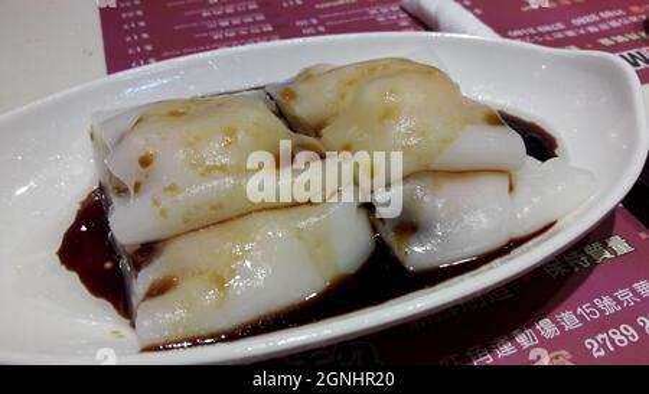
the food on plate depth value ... 12 inches
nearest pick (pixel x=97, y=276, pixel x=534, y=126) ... pixel x=97, y=276
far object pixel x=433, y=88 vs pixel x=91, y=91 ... pixel x=91, y=91
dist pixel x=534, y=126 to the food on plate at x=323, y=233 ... 5 inches
